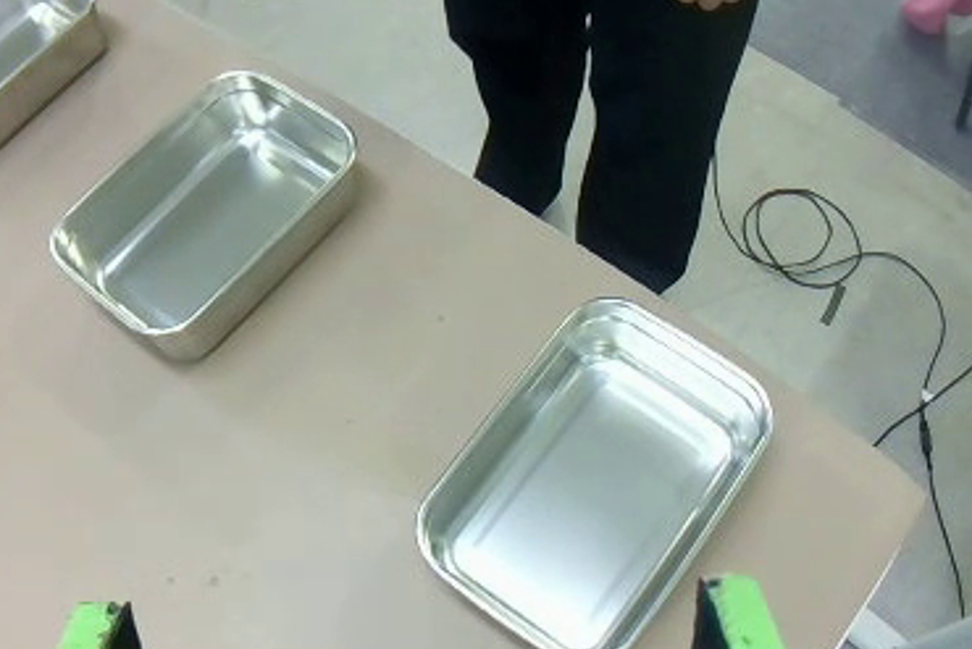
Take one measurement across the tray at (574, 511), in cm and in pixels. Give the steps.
Real size ≈ 13.7 cm
Opposite edges: (498, 407), (696, 551)
Size in pixels = sqrt((696 - 498)^2 + (551 - 407)^2) = 245 px
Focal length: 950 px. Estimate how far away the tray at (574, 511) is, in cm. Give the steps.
Depth = focal length * real size / size in pixels = 950 * 13.7 / 245 = 53.1 cm
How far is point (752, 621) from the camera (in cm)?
11.9
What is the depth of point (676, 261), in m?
1.382
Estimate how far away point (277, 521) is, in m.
0.539
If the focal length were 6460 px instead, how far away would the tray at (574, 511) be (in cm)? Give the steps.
Depth = focal length * real size / size in pixels = 6460 * 13.7 / 245 = 361.2 cm
